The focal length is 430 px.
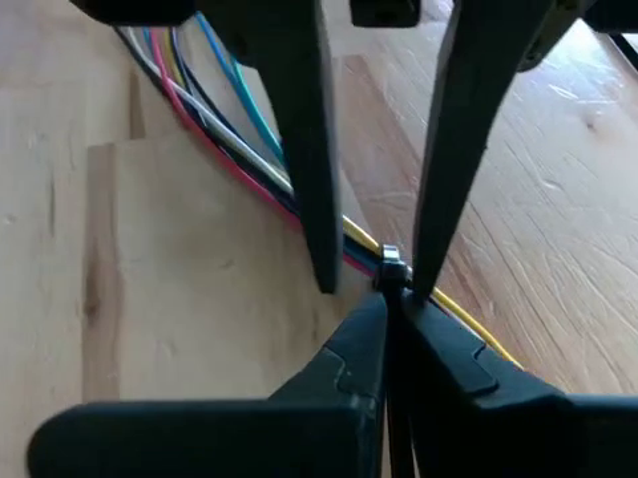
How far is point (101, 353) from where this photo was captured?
0.385ft

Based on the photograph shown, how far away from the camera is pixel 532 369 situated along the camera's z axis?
114 millimetres

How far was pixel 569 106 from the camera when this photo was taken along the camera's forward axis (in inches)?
7.10

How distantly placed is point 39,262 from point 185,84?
0.296 feet

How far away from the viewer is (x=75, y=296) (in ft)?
0.417

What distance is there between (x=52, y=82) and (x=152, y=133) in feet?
0.179

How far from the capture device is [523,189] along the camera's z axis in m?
0.152

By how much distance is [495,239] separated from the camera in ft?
0.455

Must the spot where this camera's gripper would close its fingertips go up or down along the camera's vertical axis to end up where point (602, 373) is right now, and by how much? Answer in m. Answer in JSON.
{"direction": "down", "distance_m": 0.019}

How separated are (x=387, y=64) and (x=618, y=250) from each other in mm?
124

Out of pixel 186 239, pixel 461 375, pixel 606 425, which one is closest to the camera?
pixel 606 425

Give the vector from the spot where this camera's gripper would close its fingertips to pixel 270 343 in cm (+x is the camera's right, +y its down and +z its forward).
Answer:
(-3.3, 0.9, 1.1)

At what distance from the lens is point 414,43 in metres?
0.206

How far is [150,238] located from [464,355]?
0.105 meters

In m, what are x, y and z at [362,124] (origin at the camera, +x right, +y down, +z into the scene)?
(0.017, -0.046, 0.171)

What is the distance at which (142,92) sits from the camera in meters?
0.180

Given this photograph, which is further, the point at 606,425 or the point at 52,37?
the point at 52,37

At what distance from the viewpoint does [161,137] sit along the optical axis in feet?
0.541

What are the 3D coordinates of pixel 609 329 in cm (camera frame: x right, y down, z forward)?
(8.6, 2.7, 12.0)

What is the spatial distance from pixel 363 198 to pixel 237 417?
4.70 inches

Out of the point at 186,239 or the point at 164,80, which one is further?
the point at 164,80

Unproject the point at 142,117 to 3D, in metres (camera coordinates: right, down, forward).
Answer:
(-0.067, -0.047, 0.172)

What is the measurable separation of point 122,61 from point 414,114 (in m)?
0.127

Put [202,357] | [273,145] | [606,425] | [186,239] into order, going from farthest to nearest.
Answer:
[273,145]
[186,239]
[202,357]
[606,425]

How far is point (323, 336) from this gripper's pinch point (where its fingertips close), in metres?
0.023

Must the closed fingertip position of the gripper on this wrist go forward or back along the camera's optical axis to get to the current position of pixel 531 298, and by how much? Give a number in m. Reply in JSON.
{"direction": "forward", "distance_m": 0.019}

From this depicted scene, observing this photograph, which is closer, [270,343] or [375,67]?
[270,343]
